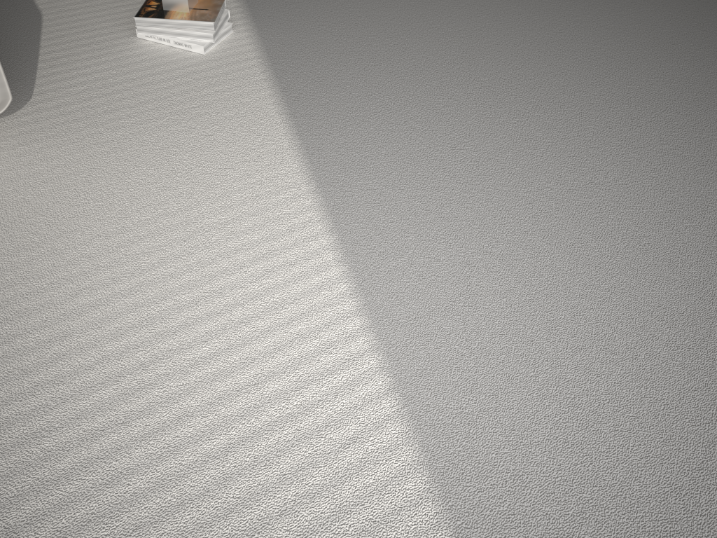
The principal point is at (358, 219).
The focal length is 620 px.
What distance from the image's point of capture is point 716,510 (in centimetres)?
103

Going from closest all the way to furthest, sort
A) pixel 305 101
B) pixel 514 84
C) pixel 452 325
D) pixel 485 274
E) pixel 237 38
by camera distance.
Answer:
pixel 452 325
pixel 485 274
pixel 305 101
pixel 514 84
pixel 237 38

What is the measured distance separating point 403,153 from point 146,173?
26.8 inches

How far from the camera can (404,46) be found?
2162mm

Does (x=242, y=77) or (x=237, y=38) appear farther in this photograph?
(x=237, y=38)

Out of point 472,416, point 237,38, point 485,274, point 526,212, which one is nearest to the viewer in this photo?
point 472,416

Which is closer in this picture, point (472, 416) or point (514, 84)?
point (472, 416)

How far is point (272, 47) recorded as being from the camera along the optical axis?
6.92 ft

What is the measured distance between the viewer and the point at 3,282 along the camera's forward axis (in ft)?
4.29

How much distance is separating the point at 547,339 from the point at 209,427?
68 centimetres

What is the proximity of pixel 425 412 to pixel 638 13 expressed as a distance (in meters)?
2.03

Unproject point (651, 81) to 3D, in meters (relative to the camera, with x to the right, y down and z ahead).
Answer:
(0.98, -0.46, 2.07)

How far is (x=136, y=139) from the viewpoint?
1.69m

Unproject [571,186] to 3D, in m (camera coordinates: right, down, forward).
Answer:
(0.56, -0.09, 1.64)

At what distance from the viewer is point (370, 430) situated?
1.10m

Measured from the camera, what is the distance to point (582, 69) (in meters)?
2.11

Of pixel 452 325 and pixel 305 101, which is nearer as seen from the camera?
pixel 452 325

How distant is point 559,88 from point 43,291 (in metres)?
1.60

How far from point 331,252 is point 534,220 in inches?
20.3

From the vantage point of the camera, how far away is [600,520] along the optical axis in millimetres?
1007

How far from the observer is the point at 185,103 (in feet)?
6.02

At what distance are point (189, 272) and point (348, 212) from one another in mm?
405

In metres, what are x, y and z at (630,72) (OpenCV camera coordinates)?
(0.93, -0.50, 2.11)
